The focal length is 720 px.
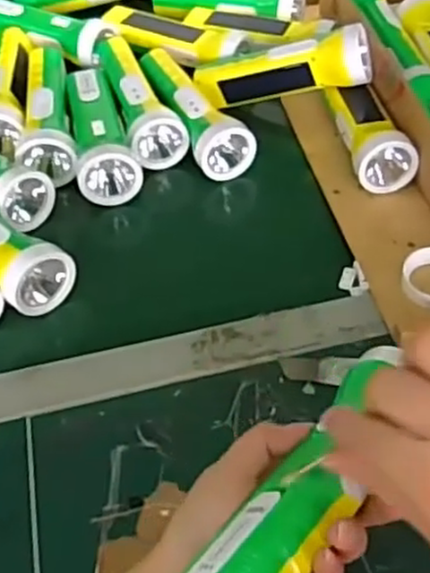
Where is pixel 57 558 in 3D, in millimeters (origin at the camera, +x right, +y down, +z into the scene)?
(-92, 160, 439)

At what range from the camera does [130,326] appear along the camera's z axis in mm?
657

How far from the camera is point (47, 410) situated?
0.505 metres

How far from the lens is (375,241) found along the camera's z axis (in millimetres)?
584

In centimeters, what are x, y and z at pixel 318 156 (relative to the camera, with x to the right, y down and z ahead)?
(9.8, -12.3, 66.6)

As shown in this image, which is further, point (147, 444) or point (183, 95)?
point (183, 95)

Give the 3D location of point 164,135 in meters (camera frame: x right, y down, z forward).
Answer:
(-0.045, -0.139, 0.662)

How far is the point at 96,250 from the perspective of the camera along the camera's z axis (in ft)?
2.152

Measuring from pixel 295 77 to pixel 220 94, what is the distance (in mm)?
74

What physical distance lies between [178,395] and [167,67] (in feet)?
1.134

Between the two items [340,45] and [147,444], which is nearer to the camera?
[147,444]

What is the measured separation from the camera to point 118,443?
1.583 feet

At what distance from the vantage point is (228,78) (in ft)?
2.282

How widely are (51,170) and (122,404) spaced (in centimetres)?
24.5

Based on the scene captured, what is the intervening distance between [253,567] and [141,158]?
1.404 ft

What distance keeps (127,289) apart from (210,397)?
0.190 m

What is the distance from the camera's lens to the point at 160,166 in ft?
2.155

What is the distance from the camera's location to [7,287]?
538 millimetres

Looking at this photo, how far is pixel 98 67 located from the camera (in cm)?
72.1

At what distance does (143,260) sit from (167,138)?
0.373ft
